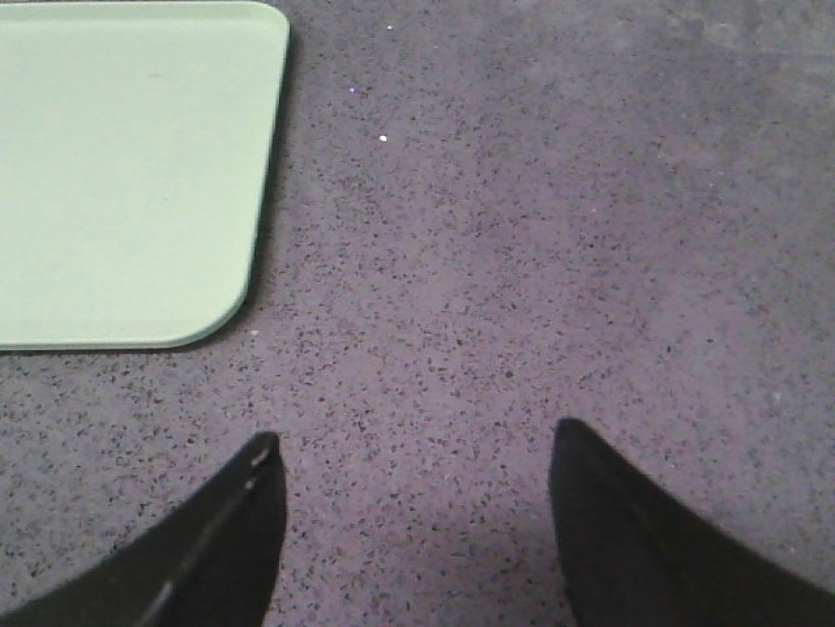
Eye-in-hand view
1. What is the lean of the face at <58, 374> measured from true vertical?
Approximately 90 deg.
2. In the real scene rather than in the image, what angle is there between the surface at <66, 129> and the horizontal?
Approximately 0 deg.
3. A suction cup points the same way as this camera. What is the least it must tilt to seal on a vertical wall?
Approximately 56 deg.
